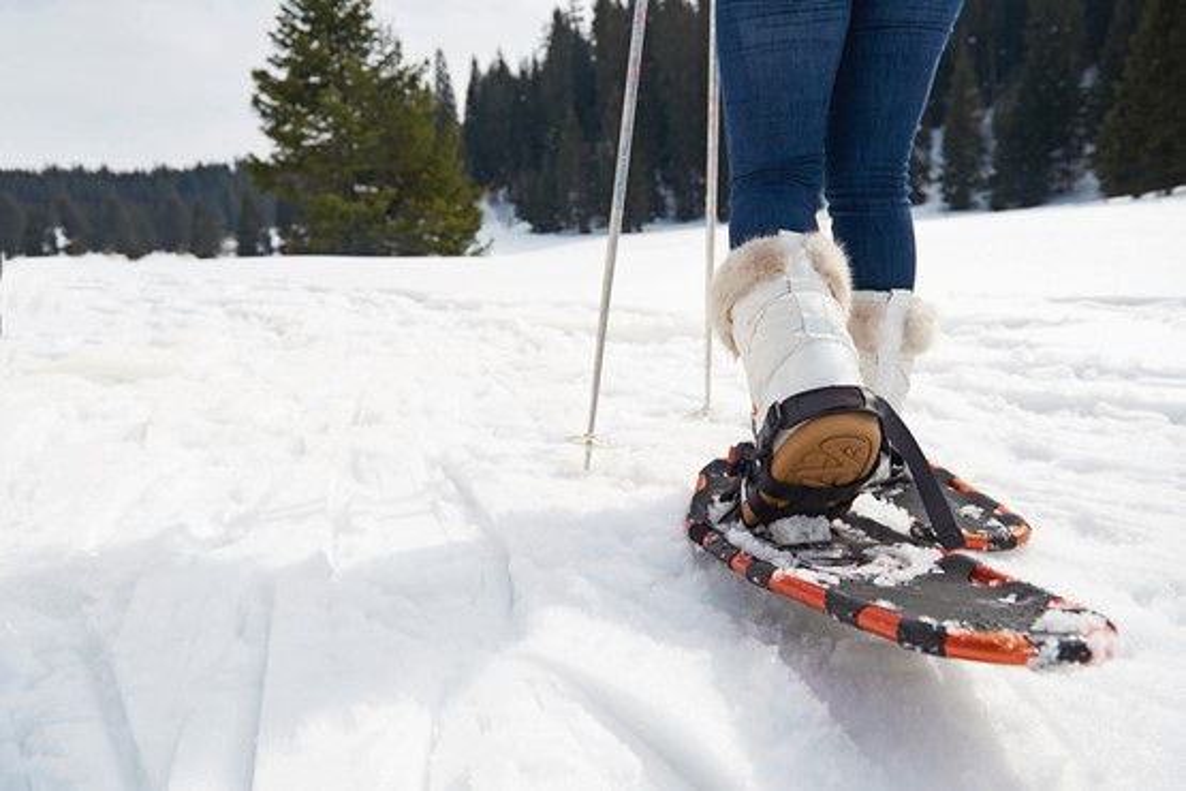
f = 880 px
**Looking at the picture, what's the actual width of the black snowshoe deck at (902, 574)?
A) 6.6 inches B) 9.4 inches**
A

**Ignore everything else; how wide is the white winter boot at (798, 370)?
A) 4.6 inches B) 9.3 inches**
A

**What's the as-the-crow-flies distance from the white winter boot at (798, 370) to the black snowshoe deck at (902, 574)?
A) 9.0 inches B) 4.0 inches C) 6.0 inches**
A

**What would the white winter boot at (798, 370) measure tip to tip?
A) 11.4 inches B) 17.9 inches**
A

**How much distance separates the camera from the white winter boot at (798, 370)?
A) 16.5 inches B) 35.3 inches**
B

